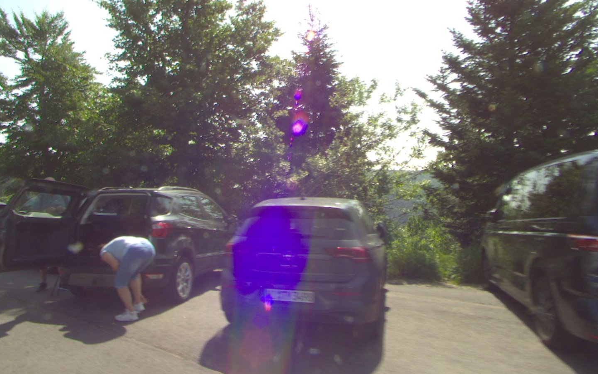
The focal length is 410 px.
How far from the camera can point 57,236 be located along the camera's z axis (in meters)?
5.23

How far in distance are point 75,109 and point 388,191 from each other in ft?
42.4

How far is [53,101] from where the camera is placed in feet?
54.9

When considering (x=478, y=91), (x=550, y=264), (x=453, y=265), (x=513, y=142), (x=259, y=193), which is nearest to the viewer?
(x=550, y=264)

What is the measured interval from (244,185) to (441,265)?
8710mm

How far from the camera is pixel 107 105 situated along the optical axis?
1245 cm

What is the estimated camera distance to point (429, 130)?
11.3m

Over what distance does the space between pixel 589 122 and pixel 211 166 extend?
9328 mm

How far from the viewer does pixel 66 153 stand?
49.7 feet

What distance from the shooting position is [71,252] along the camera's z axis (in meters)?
5.46

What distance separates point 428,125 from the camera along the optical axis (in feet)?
43.0

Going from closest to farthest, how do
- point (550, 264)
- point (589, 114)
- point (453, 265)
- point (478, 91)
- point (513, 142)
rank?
point (550, 264) < point (453, 265) < point (589, 114) < point (513, 142) < point (478, 91)

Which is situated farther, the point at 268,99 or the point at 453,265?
the point at 268,99

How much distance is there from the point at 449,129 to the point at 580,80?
291cm

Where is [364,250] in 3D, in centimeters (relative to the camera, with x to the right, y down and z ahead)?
(65, 61, 408)

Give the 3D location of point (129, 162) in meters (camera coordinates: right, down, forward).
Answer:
(-4.50, -0.61, 10.57)

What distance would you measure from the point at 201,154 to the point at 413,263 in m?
6.37

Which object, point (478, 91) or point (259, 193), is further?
point (259, 193)

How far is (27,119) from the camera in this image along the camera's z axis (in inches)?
670

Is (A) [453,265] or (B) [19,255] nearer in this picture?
(B) [19,255]

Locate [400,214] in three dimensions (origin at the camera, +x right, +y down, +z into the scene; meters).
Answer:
(3.45, 0.89, 14.02)

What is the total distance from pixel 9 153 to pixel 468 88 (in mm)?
17567

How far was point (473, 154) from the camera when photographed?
963cm
